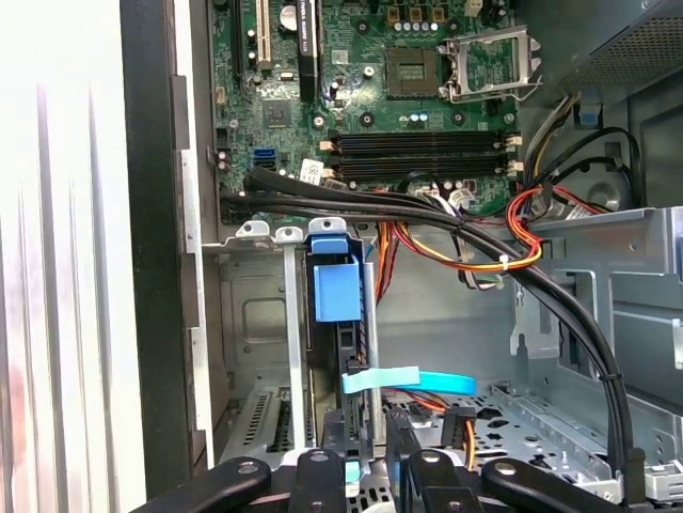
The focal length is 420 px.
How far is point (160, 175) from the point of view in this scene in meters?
0.173

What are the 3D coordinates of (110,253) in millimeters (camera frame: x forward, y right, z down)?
(339, -187, -6)

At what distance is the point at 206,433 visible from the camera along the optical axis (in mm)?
182

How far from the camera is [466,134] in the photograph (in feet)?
1.115

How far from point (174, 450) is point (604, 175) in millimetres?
384

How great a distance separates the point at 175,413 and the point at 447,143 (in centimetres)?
27.4

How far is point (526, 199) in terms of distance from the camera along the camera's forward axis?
13.15 inches

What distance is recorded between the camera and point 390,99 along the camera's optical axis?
0.339 metres

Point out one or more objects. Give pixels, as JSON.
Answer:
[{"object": "blue flat cable", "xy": [412, 378]}]

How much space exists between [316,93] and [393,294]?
6.70 inches

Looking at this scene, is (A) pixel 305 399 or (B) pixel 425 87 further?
(B) pixel 425 87

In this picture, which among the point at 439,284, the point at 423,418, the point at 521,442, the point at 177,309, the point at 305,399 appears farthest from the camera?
the point at 439,284

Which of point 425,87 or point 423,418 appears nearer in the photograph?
point 423,418

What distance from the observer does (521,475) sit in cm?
10.3

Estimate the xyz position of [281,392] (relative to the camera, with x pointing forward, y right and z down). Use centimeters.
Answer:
(33.2, -4.8, 10.4)

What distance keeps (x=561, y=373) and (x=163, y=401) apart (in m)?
0.271

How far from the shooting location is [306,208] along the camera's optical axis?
0.866 feet

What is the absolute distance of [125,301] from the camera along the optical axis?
339 millimetres
